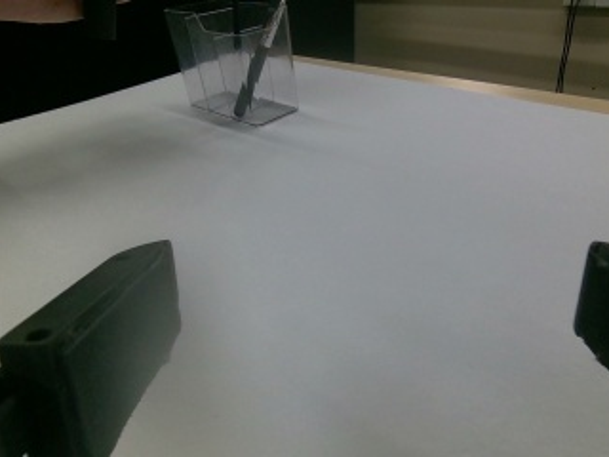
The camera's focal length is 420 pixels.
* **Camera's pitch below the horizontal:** 35 deg
